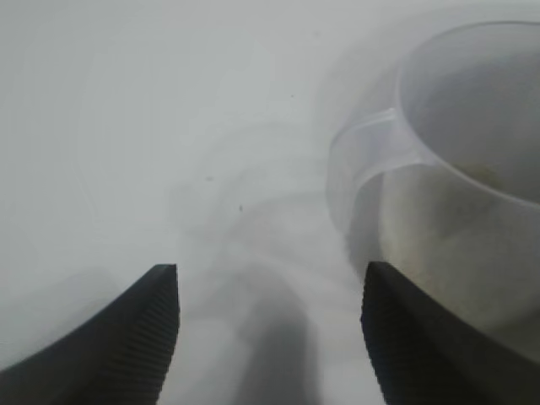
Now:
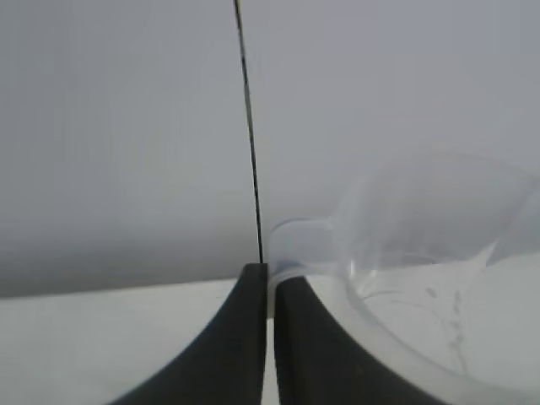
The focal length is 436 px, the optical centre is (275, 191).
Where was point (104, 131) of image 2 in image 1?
out of view
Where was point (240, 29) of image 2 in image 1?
out of view
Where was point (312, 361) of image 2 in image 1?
on the gripper
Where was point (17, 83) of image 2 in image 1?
out of view
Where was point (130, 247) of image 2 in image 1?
out of view
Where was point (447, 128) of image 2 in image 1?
out of view
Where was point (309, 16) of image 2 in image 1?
out of view
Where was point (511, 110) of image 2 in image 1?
out of view
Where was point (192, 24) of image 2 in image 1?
out of view
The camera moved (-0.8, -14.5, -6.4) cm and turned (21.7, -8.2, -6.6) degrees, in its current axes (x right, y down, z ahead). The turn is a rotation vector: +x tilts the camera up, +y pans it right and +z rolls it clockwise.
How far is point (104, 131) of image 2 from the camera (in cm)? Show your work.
Same point in image 1: out of view, so can't triangulate
Depth by eye ≈ 44.5 cm
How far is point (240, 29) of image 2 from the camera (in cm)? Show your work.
Same point in image 1: out of view, so can't triangulate
Depth by eye ≈ 39.9 cm
